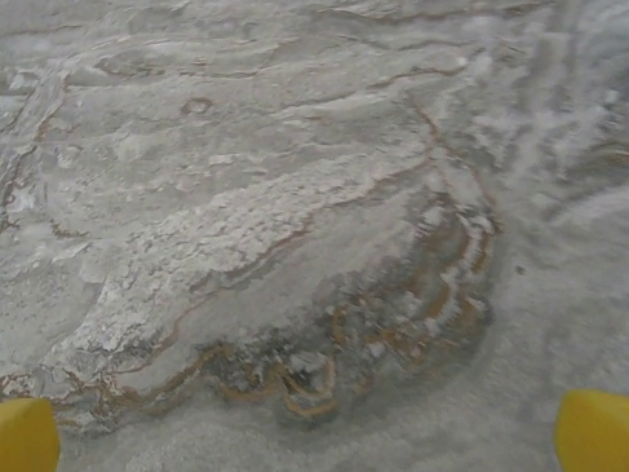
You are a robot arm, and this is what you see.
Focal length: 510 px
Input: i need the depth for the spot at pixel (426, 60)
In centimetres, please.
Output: about 23.5 centimetres
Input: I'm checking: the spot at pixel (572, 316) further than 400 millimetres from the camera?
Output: no
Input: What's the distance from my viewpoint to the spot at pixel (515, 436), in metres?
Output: about 0.150 metres
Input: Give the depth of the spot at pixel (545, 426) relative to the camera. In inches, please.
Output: about 5.9 inches
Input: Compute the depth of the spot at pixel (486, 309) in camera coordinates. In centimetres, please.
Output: about 17.1 centimetres
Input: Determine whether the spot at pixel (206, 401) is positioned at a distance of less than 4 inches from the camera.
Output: no
